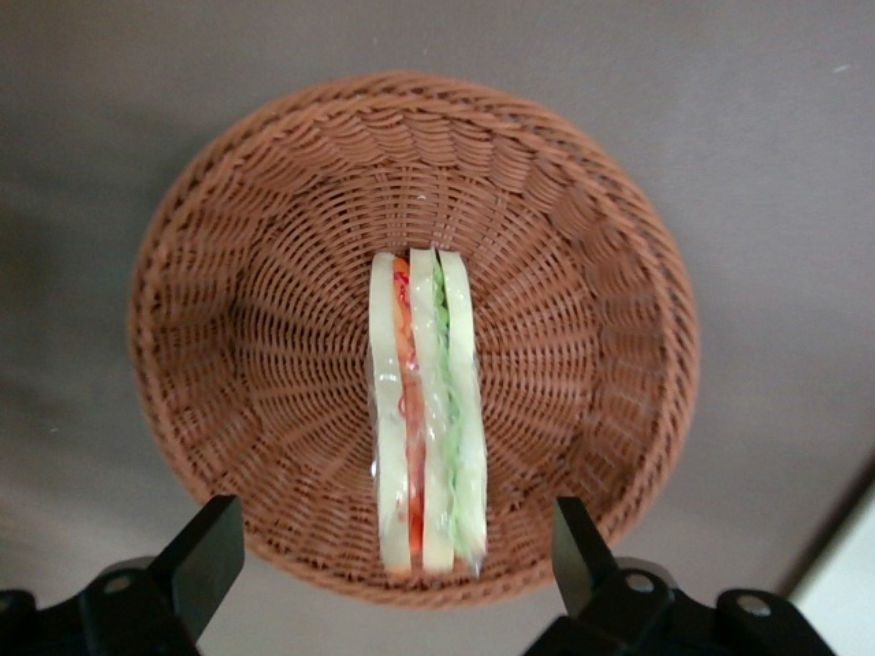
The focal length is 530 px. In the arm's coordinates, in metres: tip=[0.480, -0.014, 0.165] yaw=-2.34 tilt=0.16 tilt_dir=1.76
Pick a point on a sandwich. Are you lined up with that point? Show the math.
Sandwich: pixel (427, 410)
Spot straight below the gripper: (428, 403)
Error right in the picture ≈ -0.001 m
Error up in the picture ≈ -0.004 m
Picture right, in the arm's axes = (cos(yaw), sin(yaw)) = (cos(-2.34), sin(-2.34)) = (-0.696, -0.718)
Picture up, in the arm's axes = (-sin(yaw), cos(yaw)) = (0.718, -0.696)
Move = error right · picture right + error up · picture up = -0.001 · (-0.696, -0.718) + (-0.004) · (0.718, -0.696) = (-0.002, 0.004) m
Goal = tip + move = (0.480, -0.014) + (-0.002, 0.004) = (0.478, -0.010) m
Distance to move = √((-0.002)² + 0.004²) = 0.004 m
Lined up (within 0.02 m)? 0.004 < 0.02, so yes
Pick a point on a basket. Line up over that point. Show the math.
Basket: pixel (261, 342)
Spot straight below the gripper: (428, 403)
Error right in the picture ≈ -0.109 m
Error up in the picture ≈ 0.002 m
Picture right, in the arm's axes = (cos(yaw), sin(yaw)) = (cos(-2.34), sin(-2.34)) = (-0.696, -0.718)
Picture up, in the arm's axes = (-sin(yaw), cos(yaw)) = (0.718, -0.696)
Move = error right · picture right + error up · picture up = -0.109 · (-0.696, -0.718) + 0.002 · (0.718, -0.696) = (0.077, 0.077) m
Goal = tip + move = (0.480, -0.014) + (0.077, 0.077) = (0.557, 0.063) m
Distance to move = √(0.077² + 0.077²) = 0.109 m
Lined up before the move (within 0.02 m)? 0.109 ≥ 0.02, so no
